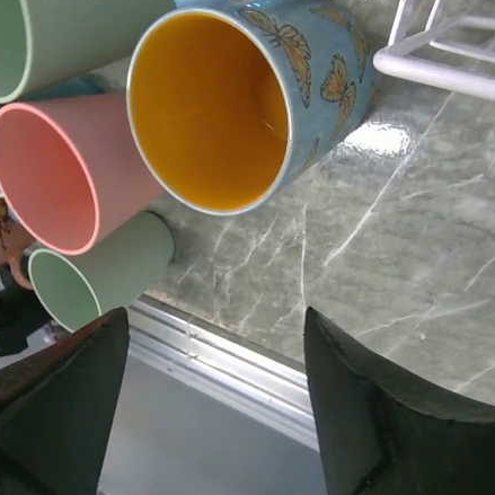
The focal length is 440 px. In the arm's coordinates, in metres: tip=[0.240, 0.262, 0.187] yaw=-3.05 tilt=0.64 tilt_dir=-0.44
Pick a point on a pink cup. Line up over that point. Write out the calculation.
Pink cup: pixel (74, 178)
Spot straight below the gripper: (376, 166)
Error right in the picture ~ -0.170 m
Error up in the picture ~ -0.014 m
Picture right, in the arm's axes = (cos(yaw), sin(yaw)) = (cos(-3.05), sin(-3.05)) = (-0.996, -0.091)
Picture up, in the arm's axes = (-sin(yaw), cos(yaw)) = (0.091, -0.996)
Move = error right * picture right + error up * picture up = -0.170 * (-0.996, -0.091) + (-0.014) * (0.091, -0.996) = (0.168, 0.029) m
Target = tip + move = (0.240, 0.262) + (0.168, 0.029) = (0.408, 0.291) m
Distance to move = sqrt(0.168**2 + 0.029**2) = 0.170 m
Lined up already (within 0.02 m)? 0.170 >= 0.02, so no
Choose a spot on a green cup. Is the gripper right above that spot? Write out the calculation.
Green cup: pixel (9, 45)
Spot straight below the gripper: (376, 166)
Error right in the picture ~ -0.190 m
Error up in the picture ~ 0.067 m
Picture right, in the arm's axes = (cos(yaw), sin(yaw)) = (cos(-3.05), sin(-3.05)) = (-0.996, -0.091)
Picture up, in the arm's axes = (-sin(yaw), cos(yaw)) = (0.091, -0.996)
Move = error right * picture right + error up * picture up = -0.190 * (-0.996, -0.091) + 0.067 * (0.091, -0.996) = (0.195, -0.049) m
Target = tip + move = (0.240, 0.262) + (0.195, -0.049) = (0.435, 0.213) m
Distance to move = sqrt(0.195**2 + (-0.049)**2) = 0.201 m
Lined up (within 0.02 m)? 0.201 >= 0.02, so no
